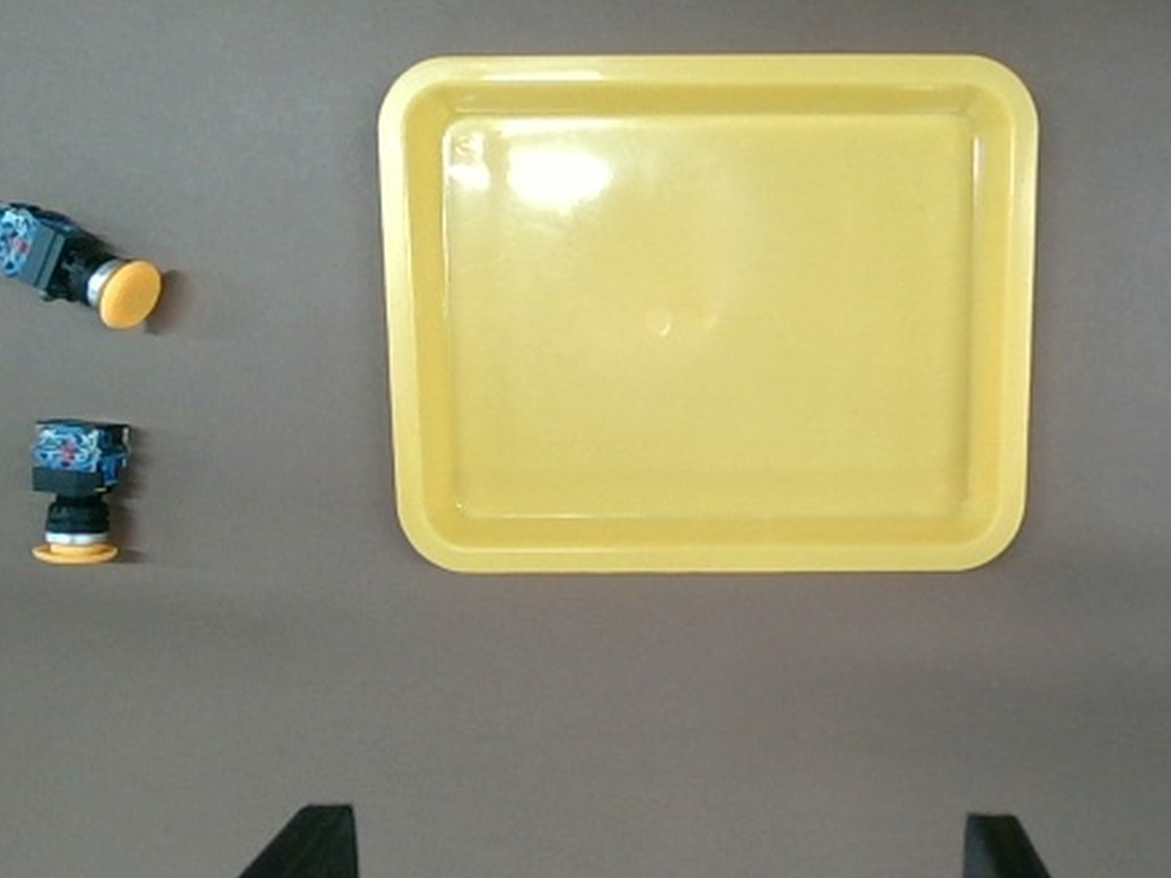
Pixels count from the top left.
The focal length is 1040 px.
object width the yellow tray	33.3 cm
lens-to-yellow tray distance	55.9 cm
